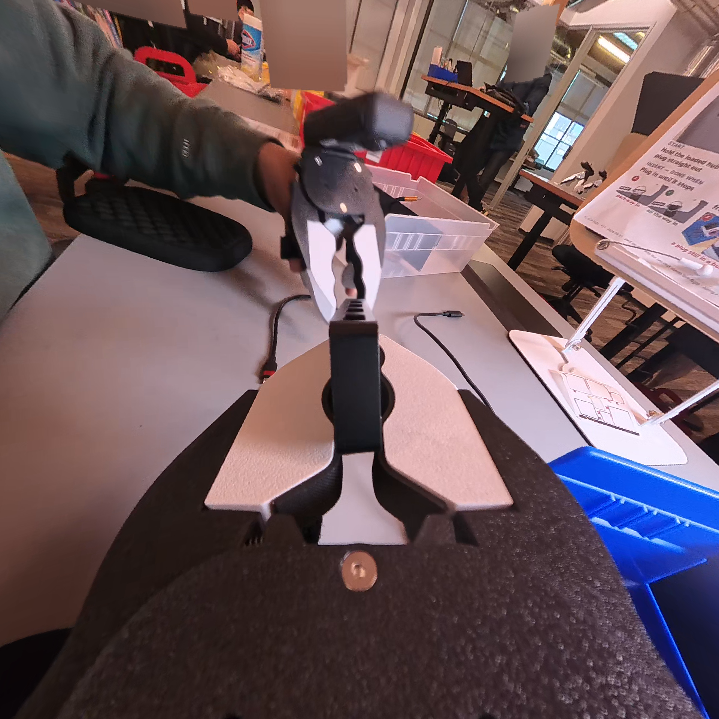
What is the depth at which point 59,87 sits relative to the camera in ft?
0.914

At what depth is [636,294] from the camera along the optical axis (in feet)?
11.927

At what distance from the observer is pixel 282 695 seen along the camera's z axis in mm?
38

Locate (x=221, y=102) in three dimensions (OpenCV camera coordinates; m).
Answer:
(-0.412, -0.771, 0.904)

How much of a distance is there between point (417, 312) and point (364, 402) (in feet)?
1.251

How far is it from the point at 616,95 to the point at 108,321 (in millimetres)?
5750

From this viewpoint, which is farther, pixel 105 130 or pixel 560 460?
pixel 105 130

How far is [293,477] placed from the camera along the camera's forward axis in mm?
68

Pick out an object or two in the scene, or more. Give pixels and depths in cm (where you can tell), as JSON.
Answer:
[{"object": "clear plastic tray", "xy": [439, 233]}, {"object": "printed sheet", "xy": [583, 397], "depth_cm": 38.9}, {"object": "black rectangular USB hub", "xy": [355, 389], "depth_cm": 6.4}]

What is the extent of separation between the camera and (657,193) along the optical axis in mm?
333

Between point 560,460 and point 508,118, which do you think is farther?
point 508,118

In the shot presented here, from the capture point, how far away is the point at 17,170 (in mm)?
1470

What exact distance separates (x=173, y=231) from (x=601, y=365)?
65.0 cm

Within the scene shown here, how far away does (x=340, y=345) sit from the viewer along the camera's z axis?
62mm

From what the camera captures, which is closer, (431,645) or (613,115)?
(431,645)

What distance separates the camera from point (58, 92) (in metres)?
0.279

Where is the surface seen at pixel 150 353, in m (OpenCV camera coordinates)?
(-0.168, -0.005, 0.243)

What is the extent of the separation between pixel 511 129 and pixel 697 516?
393.9 centimetres
